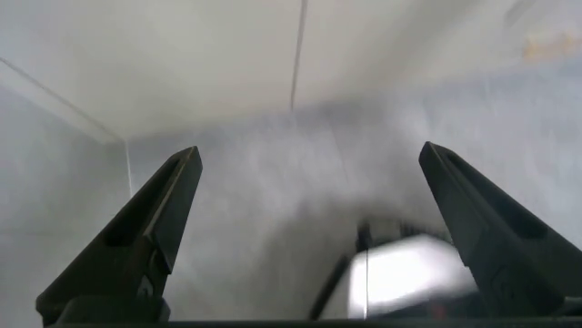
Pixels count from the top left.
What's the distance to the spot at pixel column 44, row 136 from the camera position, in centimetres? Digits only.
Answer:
45.1
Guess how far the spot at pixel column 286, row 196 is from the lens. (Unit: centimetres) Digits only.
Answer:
75.5
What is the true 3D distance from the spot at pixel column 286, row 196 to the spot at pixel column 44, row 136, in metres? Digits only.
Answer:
0.494
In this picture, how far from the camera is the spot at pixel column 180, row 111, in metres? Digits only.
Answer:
0.574
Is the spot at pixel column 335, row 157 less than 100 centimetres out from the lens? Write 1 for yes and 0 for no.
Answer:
1
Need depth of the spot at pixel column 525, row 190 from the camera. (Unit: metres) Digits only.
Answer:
0.814
